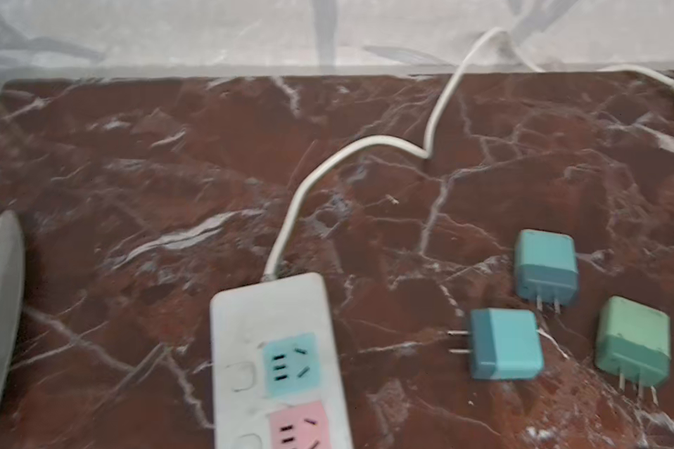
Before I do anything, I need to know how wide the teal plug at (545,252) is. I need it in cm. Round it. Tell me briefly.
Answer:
In reality, the teal plug at (545,252) is 5cm wide.
